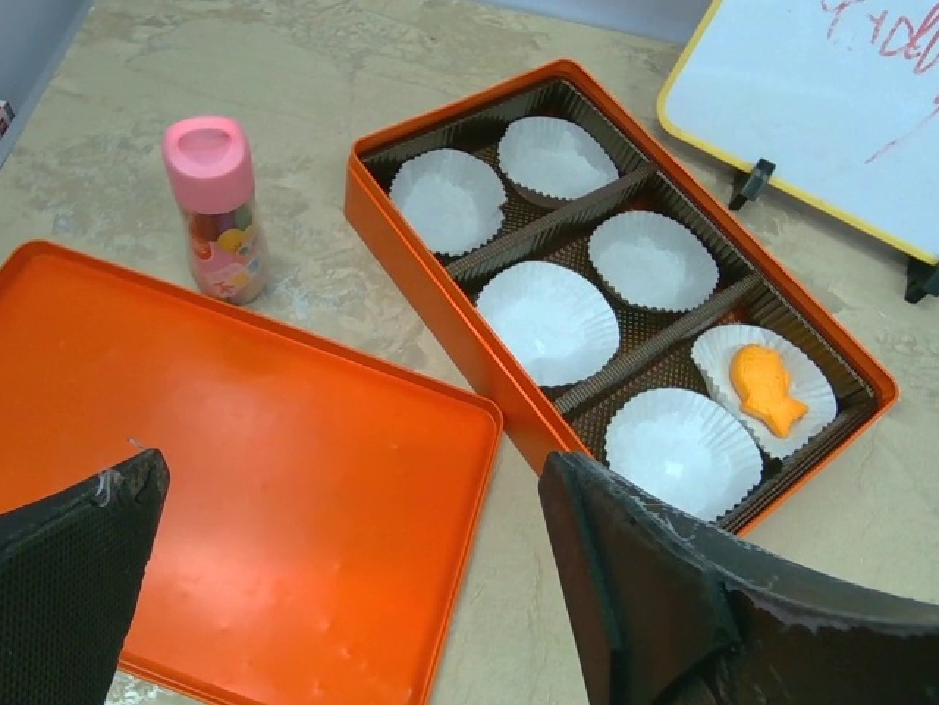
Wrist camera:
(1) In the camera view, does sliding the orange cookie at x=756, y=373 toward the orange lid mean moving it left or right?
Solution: left
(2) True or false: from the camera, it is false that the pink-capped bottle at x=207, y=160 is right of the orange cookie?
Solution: true
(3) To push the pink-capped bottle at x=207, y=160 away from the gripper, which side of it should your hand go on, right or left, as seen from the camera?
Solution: right
